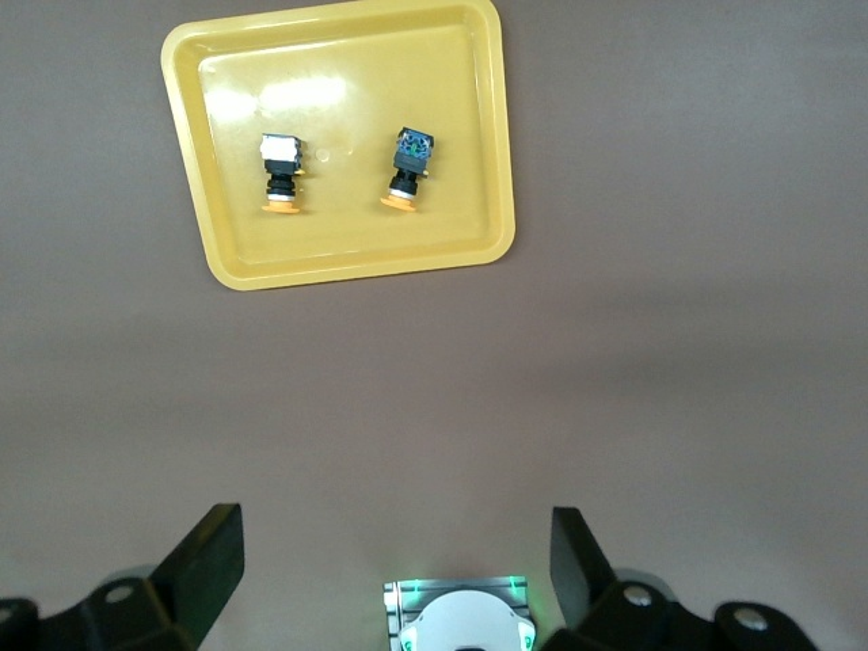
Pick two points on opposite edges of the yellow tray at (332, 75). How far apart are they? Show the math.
Actual size ≈ 33.3 cm
Opposite edges: (183, 159), (505, 122)
Size in the image = sqrt((505 - 183)^2 + (159 - 122)^2) = 324 px
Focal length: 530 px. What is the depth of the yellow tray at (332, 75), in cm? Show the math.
Distance from the camera = focal length * actual size / size in the image = 530 * 33.3 / 324 = 54.5 cm
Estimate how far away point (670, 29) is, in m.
0.526
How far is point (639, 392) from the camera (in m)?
0.637
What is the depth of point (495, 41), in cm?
51.0
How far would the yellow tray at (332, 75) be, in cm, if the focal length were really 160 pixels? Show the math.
Distance from the camera = focal length * actual size / size in the image = 160 * 33.3 / 324 = 16.4 cm
